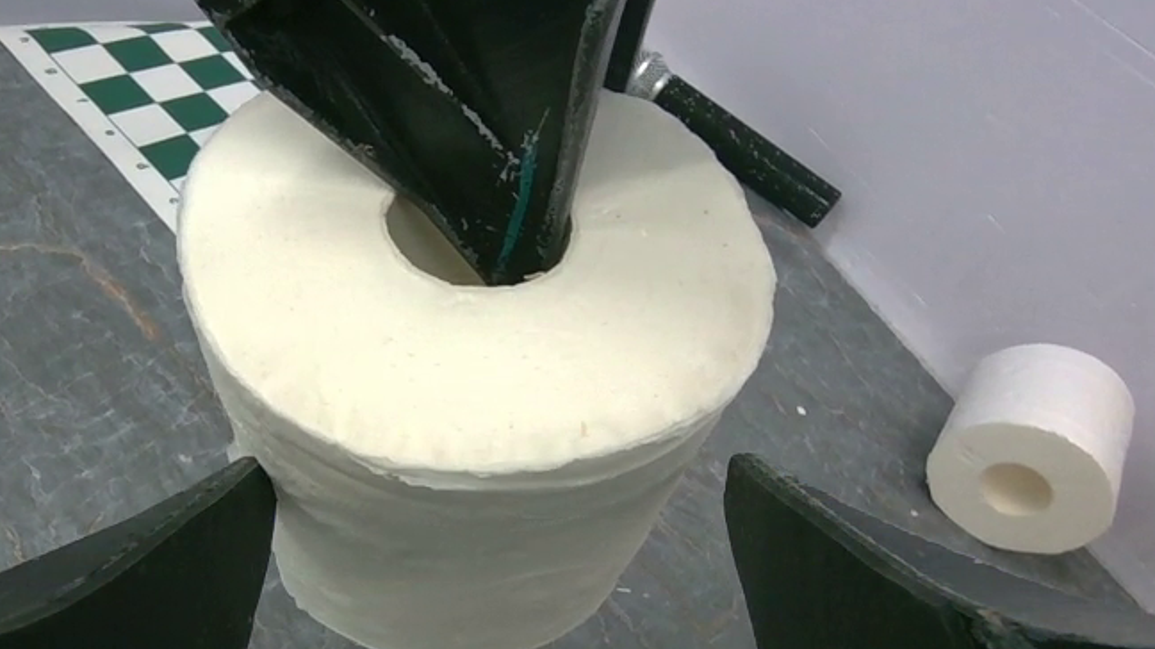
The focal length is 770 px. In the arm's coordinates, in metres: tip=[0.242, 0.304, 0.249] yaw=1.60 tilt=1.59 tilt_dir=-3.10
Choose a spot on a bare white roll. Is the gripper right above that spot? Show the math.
Bare white roll: pixel (1029, 455)
Going straight down, the gripper lands at: (501, 470)
Gap right in the image ≈ 0.378 m
Gap up in the image ≈ 0.183 m
Image right, in the arm's axes = (cos(yaw), sin(yaw)) = (cos(1.60), sin(1.60)) = (-0.029, 1.000)
Image up, in the arm's axes = (-sin(yaw), cos(yaw)) = (-1.000, -0.029)
Move = gap right · image right + gap up · image up = 0.378 · (-0.029, 1.000) + 0.183 · (-1.000, -0.029) = (-0.194, 0.373) m
Target = tip + move = (0.242, 0.304) + (-0.194, 0.373) = (0.048, 0.677) m
Distance to move = √((-0.194)² + 0.373²) = 0.420 m
Lined up (within 0.02 m)? 0.420 ≥ 0.02, so no
